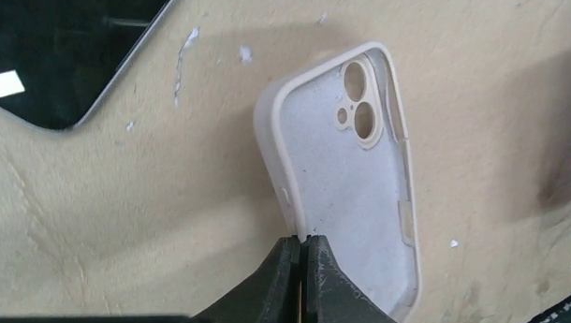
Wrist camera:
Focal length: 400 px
range the surface at (31, 249) to the surface at (43, 35) (cm): 8
depth reading for the surface at (43, 35) (cm): 14
closer to viewer the surface at (475, 29) vs the surface at (298, 8): surface at (298, 8)
the surface at (399, 202) to the surface at (42, 68) depth separation (cm): 5
the surface at (431, 223) observed depth (cm): 22
the surface at (31, 249) z distance from camera (cm): 16
